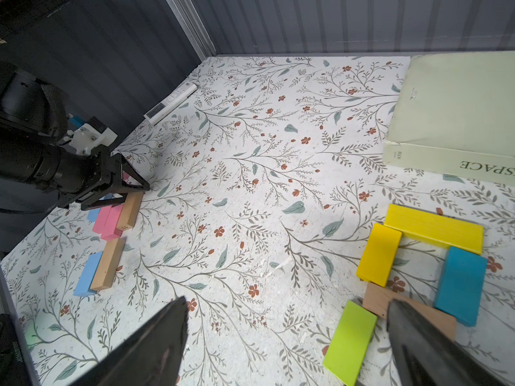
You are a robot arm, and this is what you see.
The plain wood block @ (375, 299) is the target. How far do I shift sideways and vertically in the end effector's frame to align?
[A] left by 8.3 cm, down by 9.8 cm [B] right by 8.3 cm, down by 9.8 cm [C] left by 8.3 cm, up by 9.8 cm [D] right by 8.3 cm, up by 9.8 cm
B
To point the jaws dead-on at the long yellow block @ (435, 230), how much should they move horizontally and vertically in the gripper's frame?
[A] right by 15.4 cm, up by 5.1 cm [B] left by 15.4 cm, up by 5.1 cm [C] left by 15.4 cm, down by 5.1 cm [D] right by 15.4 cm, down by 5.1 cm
D
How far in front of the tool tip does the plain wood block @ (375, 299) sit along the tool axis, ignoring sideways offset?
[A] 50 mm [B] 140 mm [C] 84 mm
C
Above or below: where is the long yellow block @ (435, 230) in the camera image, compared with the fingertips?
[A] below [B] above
B
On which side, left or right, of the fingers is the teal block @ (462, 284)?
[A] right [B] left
A
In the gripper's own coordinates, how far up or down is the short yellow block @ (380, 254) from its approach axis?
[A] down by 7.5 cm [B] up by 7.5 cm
A
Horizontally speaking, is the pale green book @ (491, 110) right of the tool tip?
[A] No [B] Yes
B
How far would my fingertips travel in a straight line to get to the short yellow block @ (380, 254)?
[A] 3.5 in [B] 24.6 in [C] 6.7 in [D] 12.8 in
C
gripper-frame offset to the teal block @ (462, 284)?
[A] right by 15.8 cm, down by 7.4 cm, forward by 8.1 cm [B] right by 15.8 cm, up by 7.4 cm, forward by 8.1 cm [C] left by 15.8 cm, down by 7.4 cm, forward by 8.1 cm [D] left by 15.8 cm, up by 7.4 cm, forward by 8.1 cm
A
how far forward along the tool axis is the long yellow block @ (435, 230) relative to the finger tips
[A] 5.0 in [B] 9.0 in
A
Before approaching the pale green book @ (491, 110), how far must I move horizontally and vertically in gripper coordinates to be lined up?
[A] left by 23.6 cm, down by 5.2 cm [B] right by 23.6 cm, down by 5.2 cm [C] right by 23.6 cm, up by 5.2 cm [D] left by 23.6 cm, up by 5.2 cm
C
